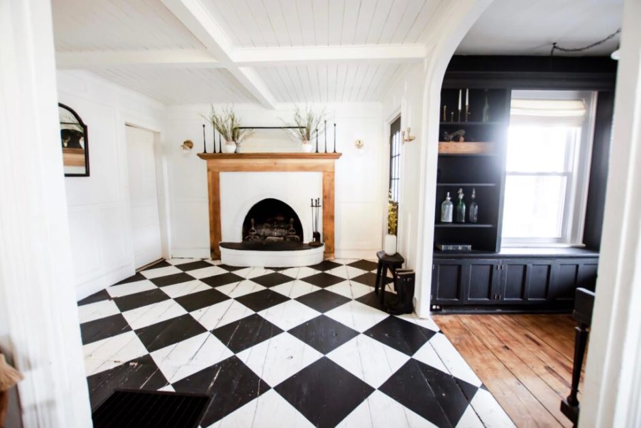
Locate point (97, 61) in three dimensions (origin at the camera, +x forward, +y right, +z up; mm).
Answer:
(2457, -2099, 1429)

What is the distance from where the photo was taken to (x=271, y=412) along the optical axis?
147cm

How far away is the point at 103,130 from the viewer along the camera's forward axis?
3207mm

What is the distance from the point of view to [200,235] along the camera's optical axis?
4434 millimetres

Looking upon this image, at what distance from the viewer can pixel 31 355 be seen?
0.84 meters

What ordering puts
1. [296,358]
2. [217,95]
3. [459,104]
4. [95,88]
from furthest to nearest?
[217,95]
[95,88]
[459,104]
[296,358]

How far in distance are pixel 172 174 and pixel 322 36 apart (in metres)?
3.38

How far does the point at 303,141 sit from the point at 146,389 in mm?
3388

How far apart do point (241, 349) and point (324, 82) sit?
3.03 meters

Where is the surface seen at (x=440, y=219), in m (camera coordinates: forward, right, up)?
(2.77, 1.27, -0.06)

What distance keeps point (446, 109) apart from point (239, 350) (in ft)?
9.75

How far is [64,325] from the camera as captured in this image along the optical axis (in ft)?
2.86

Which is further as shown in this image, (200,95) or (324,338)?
(200,95)

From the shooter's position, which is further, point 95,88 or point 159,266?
point 159,266

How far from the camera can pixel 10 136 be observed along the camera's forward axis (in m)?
0.78

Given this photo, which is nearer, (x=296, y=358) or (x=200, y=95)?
(x=296, y=358)

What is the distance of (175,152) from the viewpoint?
429 centimetres

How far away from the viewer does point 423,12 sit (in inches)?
74.2

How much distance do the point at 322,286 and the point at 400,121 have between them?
7.44 feet

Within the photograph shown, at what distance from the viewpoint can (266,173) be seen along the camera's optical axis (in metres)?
4.18

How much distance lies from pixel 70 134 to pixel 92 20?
4.67ft

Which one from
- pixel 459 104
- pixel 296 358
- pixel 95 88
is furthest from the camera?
pixel 95 88

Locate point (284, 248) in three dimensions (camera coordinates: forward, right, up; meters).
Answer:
(3.90, -0.54, -0.52)
